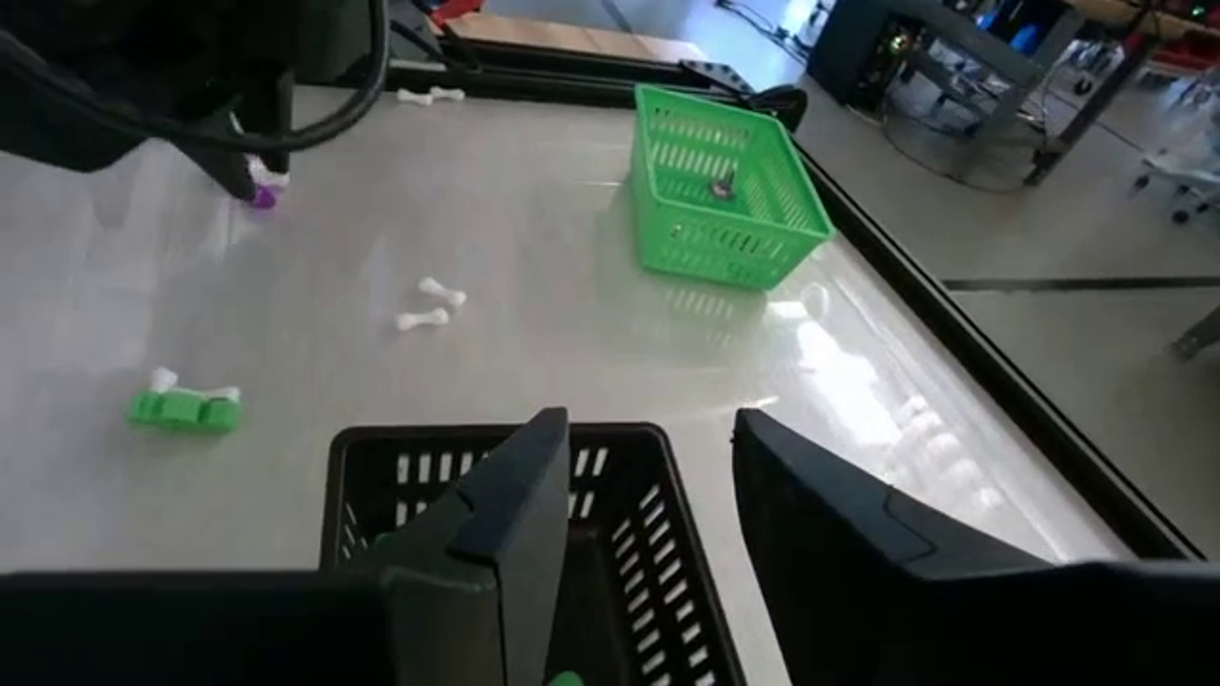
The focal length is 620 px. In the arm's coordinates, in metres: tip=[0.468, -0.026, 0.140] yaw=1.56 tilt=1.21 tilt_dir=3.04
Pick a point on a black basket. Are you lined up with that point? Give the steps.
Black basket: pixel (641, 629)
Spot straight below the gripper: below the image
Offset right in the image ≈ 0.031 m
Offset up in the image ≈ 0.022 m
Image right, in the arm's axes = (cos(yaw), sin(yaw)) = (cos(1.56), sin(1.56)) = (0.011, 1.000)
Image up, in the arm's axes = (-sin(yaw), cos(yaw)) = (-1.000, 0.011)
Move = offset right × image right + offset up × image up = 0.031 × (0.011, 1.000) + 0.022 × (-1.000, 0.011) = (-0.022, 0.031) m
Goal = tip + move = (0.468, -0.026) + (-0.022, 0.031) = (0.446, 0.005) m
Length of the move = √((-0.022)² + 0.031²) = 0.038 m
Lined up (within 0.02 m)? 0.038 ≥ 0.02, so no
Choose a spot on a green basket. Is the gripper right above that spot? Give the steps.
Green basket: pixel (734, 239)
Spot straight below the gripper: below the image
Offset right in the image ≈ 0.086 m
Offset up in the image ≈ 0.236 m
Image right, in the arm's axes = (cos(yaw), sin(yaw)) = (cos(1.56), sin(1.56)) = (0.011, 1.000)
Image up, in the arm's axes = (-sin(yaw), cos(yaw)) = (-1.000, 0.011)
Move = offset right × image right + offset up × image up = 0.086 × (0.011, 1.000) + 0.236 × (-1.000, 0.011) = (-0.235, 0.089) m
Goal = tip + move = (0.468, -0.026) + (-0.235, 0.089) = (0.233, 0.063) m
Length of the move = √((-0.235)² + 0.089²) = 0.251 m
Lined up (within 0.02 m)? 0.251 ≥ 0.02, so no
